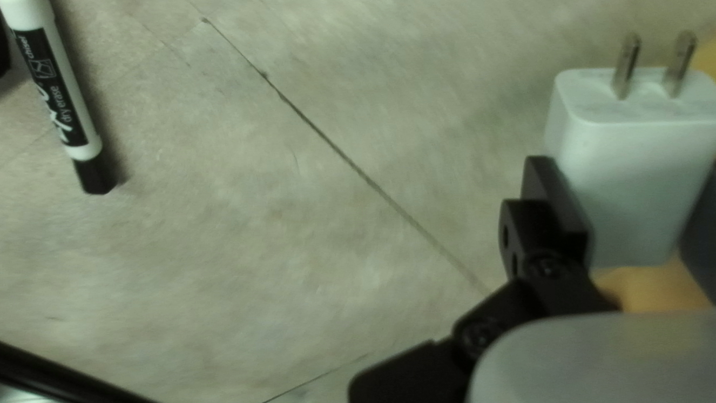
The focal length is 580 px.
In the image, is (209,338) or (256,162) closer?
(256,162)

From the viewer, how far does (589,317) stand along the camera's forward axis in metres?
0.082

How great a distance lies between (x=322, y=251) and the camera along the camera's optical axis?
39.3cm

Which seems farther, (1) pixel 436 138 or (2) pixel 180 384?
(2) pixel 180 384

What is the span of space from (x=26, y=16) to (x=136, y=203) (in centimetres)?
13.3

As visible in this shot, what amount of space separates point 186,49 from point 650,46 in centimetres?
23.1

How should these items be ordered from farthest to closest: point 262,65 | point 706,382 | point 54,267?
point 54,267 > point 262,65 > point 706,382

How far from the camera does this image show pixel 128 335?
17.76 inches

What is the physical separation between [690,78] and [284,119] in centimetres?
20.7

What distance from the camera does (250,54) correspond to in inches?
10.93

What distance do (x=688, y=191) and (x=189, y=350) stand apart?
0.414 m

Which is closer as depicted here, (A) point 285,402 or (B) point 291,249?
(B) point 291,249

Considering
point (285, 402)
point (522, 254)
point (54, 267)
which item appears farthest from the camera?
point (285, 402)

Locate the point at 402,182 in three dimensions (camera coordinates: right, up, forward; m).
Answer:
(0.027, 0.011, 0.350)

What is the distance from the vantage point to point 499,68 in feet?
0.958

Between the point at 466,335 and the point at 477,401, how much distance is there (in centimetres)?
2.8

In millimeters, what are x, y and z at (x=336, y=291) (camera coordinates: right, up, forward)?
(-16, -66, 428)

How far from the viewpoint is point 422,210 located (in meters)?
0.370

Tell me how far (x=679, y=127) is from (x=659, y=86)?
0.048ft

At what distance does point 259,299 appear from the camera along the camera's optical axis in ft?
1.405

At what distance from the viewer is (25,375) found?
45.9 centimetres

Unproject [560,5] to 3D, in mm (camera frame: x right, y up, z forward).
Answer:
(96, 93, 267)

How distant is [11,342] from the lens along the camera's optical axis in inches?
17.59
